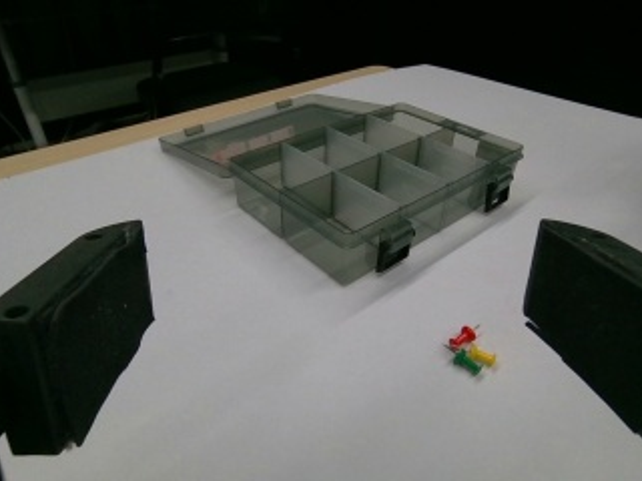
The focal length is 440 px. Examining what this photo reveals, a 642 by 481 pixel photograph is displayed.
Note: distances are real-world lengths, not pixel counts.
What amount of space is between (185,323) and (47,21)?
4.953 ft

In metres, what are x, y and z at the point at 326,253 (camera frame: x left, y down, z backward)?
(-0.003, 0.008, -0.272)

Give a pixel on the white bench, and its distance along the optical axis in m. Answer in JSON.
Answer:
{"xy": [217, 381], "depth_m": 0.214}

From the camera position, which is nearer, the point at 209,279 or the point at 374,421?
the point at 374,421

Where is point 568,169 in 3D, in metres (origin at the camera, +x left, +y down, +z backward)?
(-0.233, -0.067, -0.412)

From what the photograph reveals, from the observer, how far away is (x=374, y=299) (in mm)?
264

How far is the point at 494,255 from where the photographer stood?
0.302 m

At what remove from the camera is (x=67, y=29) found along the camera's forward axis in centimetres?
134.0

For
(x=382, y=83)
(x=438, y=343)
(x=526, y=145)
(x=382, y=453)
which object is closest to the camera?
(x=382, y=453)

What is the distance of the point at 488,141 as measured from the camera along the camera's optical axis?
0.370m

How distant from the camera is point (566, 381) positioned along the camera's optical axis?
22.0 cm

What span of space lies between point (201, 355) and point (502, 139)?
0.297m

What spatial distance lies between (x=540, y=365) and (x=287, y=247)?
0.168m

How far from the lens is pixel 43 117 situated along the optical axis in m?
1.457

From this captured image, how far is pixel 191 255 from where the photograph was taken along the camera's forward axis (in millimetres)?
295

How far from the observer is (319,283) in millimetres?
274

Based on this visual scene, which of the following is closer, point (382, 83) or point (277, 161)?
point (277, 161)

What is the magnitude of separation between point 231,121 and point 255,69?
3.022ft
